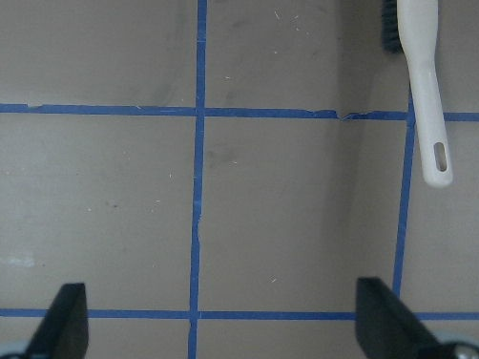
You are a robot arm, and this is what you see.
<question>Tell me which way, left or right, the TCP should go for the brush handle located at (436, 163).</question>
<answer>right</answer>
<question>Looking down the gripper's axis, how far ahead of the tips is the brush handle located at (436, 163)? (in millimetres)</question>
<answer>259</answer>
